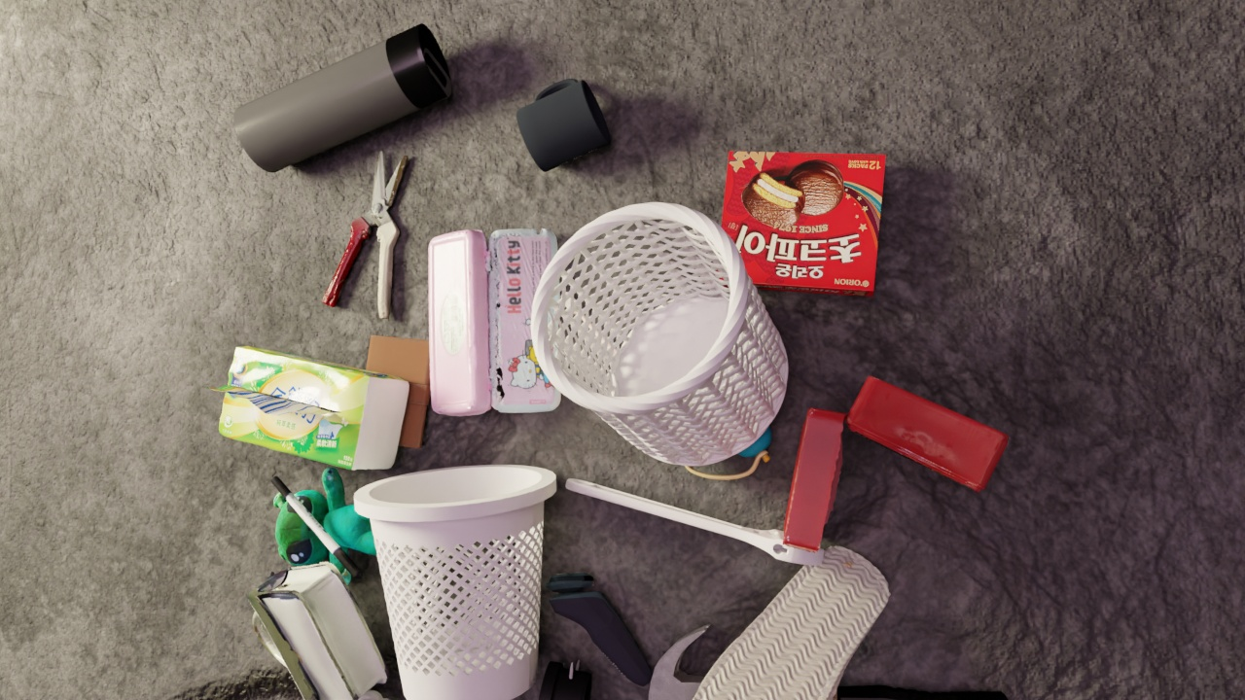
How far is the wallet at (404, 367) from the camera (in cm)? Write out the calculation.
Opposite edges: (398, 337), (402, 446)
Actual size across the line of sight ≈ 12.4 cm
Size in pixels = √((402 - 398)² + (446 - 337)²) = 109 px
Focal length ≈ 890 px
Distance from the camera = focal length · actual size / size in pixels = 890 · 12.4 / 109 = 101.2 cm
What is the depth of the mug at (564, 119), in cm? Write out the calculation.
Opposite edges: (523, 139), (599, 106)
Actual size across the line of sight ≈ 8.9 cm
Size in pixels = √((599 - 523)² + (139 - 106)²) = 83 px
Distance from the camera = focal length · actual size / size in pixels = 890 · 8.9 / 83 = 95.4 cm
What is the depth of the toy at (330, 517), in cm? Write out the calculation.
Opposite edges: (337, 469), (337, 569)
Actual size across the line of sight ≈ 11.0 cm
Size in pixels = 569 - 469 = 100 px
Distance from the camera = focal length · actual size / size in pixels = 890 · 11.0 / 100 = 97.9 cm
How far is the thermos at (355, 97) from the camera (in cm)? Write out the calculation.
Opposite edges: (242, 147), (444, 56)
Actual size across the line of sight ≈ 25.3 cm
Size in pixels = √((444 - 242)² + (147 - 56)²) = 222 px
Distance from the camera = focal length · actual size / size in pixels = 890 · 25.3 / 222 = 101.4 cm
